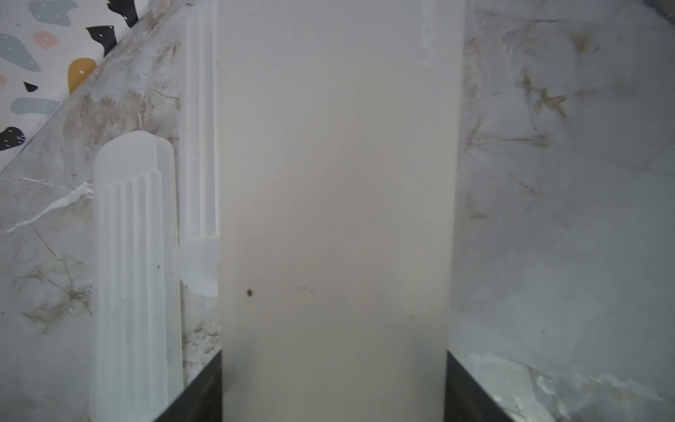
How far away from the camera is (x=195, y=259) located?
0.568 feet

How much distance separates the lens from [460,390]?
0.204 ft

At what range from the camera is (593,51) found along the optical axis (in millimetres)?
124

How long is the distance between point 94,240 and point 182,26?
0.205 metres

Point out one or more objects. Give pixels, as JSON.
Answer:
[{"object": "frosted white pencil case", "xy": [335, 182]}]

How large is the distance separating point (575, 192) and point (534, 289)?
4.9 cm

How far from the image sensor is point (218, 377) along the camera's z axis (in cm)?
6.5

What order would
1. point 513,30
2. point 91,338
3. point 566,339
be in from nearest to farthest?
point 566,339 < point 513,30 < point 91,338

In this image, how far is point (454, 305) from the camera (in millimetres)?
128

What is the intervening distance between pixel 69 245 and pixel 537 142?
403 millimetres

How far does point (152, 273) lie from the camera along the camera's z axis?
0.197 metres

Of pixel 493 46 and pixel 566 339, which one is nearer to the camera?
pixel 566 339

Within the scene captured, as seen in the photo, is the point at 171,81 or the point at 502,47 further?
the point at 171,81

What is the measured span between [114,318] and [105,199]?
98 mm

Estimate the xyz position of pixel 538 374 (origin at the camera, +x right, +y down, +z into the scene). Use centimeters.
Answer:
(10.0, 7.4, 11.4)

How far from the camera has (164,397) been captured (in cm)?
18.2

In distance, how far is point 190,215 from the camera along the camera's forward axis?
0.604 feet

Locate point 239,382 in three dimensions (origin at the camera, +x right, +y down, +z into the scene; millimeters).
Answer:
(-26, 45, 66)
